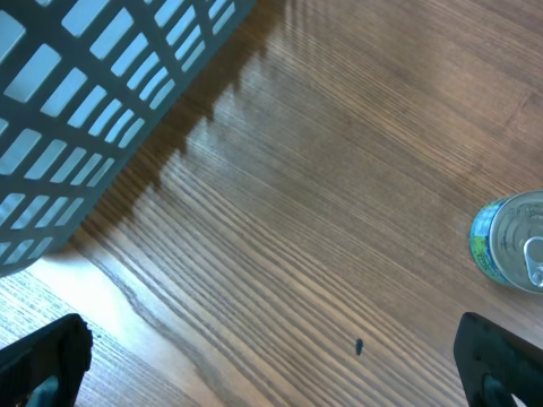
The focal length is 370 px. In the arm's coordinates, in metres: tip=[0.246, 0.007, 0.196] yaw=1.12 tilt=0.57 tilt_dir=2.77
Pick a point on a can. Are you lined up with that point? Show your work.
Can: at (533, 239)
Going straight down, the gripper lands at: (283, 273)
Offset right in the image ≈ 0.182 m
Offset up in the image ≈ 0.030 m
Image right, in the arm's axes = (cos(yaw), sin(yaw)) = (cos(1.12), sin(1.12)) = (0.436, 0.900)
Image up, in the arm's axes = (-sin(yaw), cos(yaw)) = (-0.900, 0.436)
Move = offset right × image right + offset up × image up = 0.182 × (0.436, 0.900) + 0.030 × (-0.900, 0.436) = (0.052, 0.177) m
New position = tip + move = (0.246, 0.007) + (0.052, 0.177) = (0.298, 0.184) m
Distance to move = √(0.052² + 0.177²) = 0.184 m
Lined up (within 0.02 m)? 0.184 ≥ 0.02, so no
